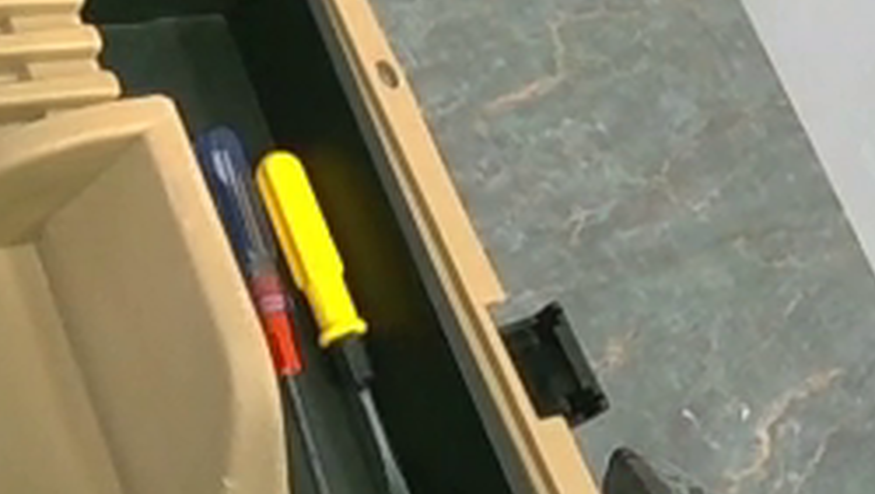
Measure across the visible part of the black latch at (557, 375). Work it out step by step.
Real size ≈ 4.8 cm
Edges: (529, 318), (580, 421)
Size in the image = √((580 − 529)² + (421 − 318)²) = 115 px
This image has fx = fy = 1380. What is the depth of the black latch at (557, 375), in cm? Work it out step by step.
Distance = focal length × real size / size in the image = 1380 × 4.8 / 115 = 57.6 cm
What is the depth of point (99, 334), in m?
0.174
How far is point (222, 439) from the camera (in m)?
0.159
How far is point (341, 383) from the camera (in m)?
0.532
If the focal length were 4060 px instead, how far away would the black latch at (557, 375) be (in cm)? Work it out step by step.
Distance = focal length × real size / size in the image = 4060 × 4.8 / 115 = 169.5 cm
